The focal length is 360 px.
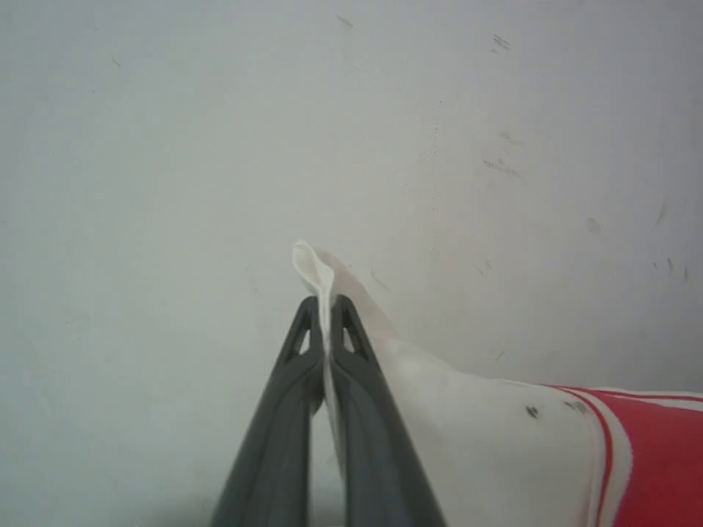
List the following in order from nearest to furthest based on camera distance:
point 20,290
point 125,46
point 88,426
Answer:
point 125,46
point 20,290
point 88,426

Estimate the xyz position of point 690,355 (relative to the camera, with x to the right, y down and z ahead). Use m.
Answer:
(0.341, 0.093, 0.362)

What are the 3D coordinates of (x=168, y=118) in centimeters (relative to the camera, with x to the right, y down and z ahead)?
(-16.1, -12.8, 30.5)

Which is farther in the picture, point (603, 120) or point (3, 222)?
point (3, 222)

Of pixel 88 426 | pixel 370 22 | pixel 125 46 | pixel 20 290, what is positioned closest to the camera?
pixel 370 22

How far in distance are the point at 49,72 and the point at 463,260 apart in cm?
42.8

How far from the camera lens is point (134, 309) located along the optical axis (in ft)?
1.235

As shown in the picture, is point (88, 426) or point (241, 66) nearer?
point (241, 66)

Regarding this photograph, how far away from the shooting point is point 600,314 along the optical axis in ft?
1.154

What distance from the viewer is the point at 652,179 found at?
0.305 meters

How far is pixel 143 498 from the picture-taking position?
1.580 ft

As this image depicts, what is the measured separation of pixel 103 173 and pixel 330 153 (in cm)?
21.6

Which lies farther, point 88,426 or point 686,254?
point 88,426

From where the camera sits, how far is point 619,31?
0.878 feet

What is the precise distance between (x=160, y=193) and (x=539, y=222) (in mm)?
347

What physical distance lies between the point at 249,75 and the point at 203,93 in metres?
0.043

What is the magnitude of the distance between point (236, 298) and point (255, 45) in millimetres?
233

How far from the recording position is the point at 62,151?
323mm

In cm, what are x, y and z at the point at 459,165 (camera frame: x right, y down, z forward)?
(9.1, -8.4, 30.9)

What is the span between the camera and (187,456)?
0.448m

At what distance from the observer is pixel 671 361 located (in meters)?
0.366

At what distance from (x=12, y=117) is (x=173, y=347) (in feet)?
0.914

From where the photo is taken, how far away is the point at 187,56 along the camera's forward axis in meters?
0.292
